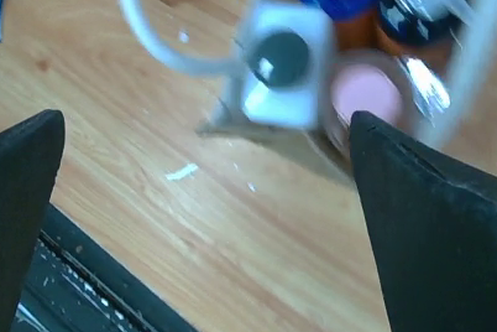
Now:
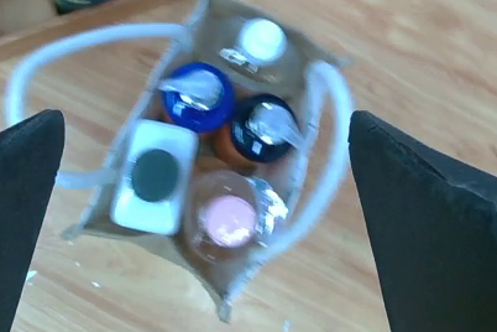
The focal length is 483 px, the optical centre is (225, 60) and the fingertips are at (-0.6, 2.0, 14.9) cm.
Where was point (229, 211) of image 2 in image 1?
[366, 93]
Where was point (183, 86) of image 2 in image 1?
out of view
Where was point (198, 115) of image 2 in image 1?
out of view
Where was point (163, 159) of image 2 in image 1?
[291, 41]
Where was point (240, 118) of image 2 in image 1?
out of view
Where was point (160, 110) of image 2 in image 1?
out of view
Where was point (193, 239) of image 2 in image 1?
[334, 133]
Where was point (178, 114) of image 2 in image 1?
out of view
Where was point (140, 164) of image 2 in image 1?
[265, 47]
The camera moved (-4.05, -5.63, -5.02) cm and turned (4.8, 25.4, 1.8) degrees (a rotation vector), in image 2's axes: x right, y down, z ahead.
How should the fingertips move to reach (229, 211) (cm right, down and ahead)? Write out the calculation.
Match in image 1: (366, 93)
Lens distortion: small
Corrected for the turn = (366, 93) rotated by (-4.8, -25.4, -1.8) degrees = (149, 132)
Disparity in x = 149 - 229 = -80 px
Pixels from centre = 149 - 225 = -76 px
Depth = (focal length × move right - pixels from centre × move ahead) / disparity = (483 × (-4.05) - (-76) × (-5.02)) / (-80) = (-1956.15 - 381.52) / (-80) = -2337.67 / (-80) = 29.2 cm
Right of the camera = (x - centre x) × depth / focal length = (229 - 225) × 29.2 / 483 = 0.2 cm
Down from the camera = (y - centre y) × depth / focal length = (211 - 60) × 29.2 / 483 = 9.1 cm
Offset = (right, down, depth) - fingertips = (0.2, 9.1, 29.2) - (-0.6, 2.0, 14.9) = (0.8, 7.1, 14.3) cm
Between the fingers? no
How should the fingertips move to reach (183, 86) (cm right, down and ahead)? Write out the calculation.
Match in image 1: out of view, so can't triangulate
Estimated depth ≈ 33.8 cm
Right of the camera = (x - centre x) × depth / focal length = (183 - 225) × 33.8 / 483 = -2.9 cm
Down from the camera = (y - centre y) × depth / focal length = (86 - 60) × 33.8 / 483 = 1.8 cm
Offset = (right, down, depth) - fingertips = (-2.9, 1.8, 33.8) - (-0.6, 2.0, 14.9) = (-2.3, -0.2, 18.9) cm
Between the fingers? no
